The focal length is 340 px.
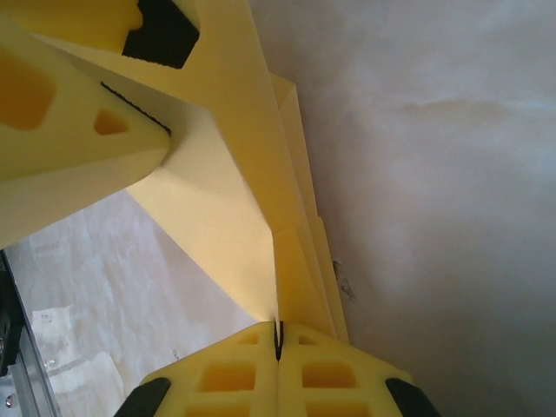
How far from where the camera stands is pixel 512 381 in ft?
0.209

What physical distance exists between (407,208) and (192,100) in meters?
0.052

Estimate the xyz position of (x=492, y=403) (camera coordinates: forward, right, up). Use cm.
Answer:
(6.6, 4.2, -3.7)

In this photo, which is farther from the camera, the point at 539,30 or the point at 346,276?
the point at 346,276

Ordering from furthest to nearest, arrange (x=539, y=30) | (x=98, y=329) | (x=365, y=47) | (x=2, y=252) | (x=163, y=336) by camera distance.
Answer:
1. (x=2, y=252)
2. (x=98, y=329)
3. (x=163, y=336)
4. (x=365, y=47)
5. (x=539, y=30)

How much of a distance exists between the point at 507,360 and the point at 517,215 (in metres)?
0.027

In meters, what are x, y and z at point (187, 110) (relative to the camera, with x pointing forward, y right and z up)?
(0.066, -0.018, 0.020)

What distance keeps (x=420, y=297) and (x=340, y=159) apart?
1.54 inches

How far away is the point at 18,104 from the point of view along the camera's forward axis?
4.6cm

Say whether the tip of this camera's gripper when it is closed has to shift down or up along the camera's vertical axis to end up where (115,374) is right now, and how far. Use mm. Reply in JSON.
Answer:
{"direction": "down", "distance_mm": 49}

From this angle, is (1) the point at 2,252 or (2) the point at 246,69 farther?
(1) the point at 2,252

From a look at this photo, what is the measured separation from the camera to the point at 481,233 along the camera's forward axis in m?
0.068

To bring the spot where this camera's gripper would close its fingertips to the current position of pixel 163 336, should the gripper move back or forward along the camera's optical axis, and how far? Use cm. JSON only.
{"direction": "forward", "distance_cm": 5.2}

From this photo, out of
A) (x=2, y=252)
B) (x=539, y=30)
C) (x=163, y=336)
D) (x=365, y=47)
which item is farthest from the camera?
(x=2, y=252)

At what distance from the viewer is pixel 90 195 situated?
66 millimetres

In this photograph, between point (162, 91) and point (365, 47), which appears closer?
point (162, 91)

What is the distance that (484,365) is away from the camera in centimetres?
6.7

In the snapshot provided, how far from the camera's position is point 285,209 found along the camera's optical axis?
3.05 inches

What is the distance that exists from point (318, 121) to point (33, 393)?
1.053ft

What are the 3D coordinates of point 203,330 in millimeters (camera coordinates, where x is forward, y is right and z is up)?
(127, -28, -44)

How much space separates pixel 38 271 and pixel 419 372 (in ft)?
0.985

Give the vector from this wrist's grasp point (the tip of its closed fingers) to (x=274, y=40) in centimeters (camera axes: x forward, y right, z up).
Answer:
(1.5, -0.2, 9.0)

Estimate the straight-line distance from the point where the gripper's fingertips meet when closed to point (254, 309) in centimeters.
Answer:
1.1

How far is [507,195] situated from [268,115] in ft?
0.168

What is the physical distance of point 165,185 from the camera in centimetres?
8.5

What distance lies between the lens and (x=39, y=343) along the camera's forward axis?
264 millimetres

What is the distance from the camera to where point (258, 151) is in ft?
0.242
